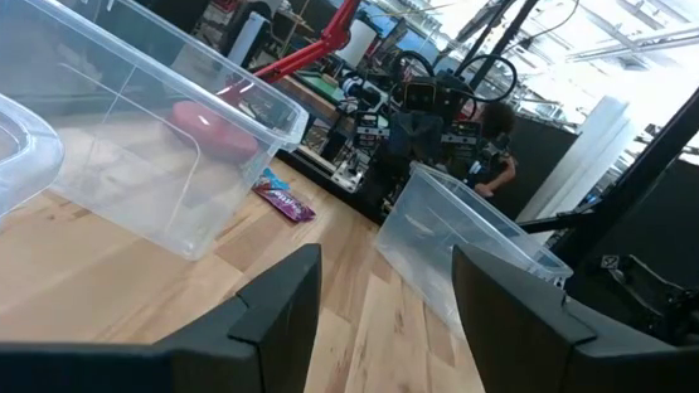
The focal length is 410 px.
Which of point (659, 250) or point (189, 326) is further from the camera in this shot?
point (659, 250)

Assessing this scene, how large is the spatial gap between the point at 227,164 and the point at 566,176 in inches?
189.52

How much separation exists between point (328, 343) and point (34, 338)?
23.0cm

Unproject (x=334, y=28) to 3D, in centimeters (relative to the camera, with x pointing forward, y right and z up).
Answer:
(70.2, -2.6, 29.1)

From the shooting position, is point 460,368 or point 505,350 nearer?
point 505,350

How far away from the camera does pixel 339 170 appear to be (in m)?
0.859

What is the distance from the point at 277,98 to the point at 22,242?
28.2cm

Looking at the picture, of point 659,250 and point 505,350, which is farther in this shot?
point 659,250

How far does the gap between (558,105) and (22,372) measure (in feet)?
18.039

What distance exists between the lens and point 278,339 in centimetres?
6.6

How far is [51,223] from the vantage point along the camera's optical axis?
32.0cm

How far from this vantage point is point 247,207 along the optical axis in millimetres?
533

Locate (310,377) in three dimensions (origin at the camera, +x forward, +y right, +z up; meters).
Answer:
(0.340, -0.032, -0.150)

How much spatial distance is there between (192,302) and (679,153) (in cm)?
78.3

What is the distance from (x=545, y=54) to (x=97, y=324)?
5513mm

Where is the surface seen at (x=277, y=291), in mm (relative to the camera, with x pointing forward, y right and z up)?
(75, -13, -17)

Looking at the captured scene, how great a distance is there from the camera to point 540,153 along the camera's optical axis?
4.584 meters

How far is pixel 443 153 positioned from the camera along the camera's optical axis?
606 millimetres

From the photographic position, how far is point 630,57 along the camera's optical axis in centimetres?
437.9

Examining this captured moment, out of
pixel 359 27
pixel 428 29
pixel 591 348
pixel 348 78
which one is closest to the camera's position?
pixel 591 348

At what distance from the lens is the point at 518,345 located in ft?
0.242

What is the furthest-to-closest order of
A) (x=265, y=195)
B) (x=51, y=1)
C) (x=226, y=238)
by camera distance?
(x=265, y=195) > (x=226, y=238) > (x=51, y=1)

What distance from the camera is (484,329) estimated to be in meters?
0.087
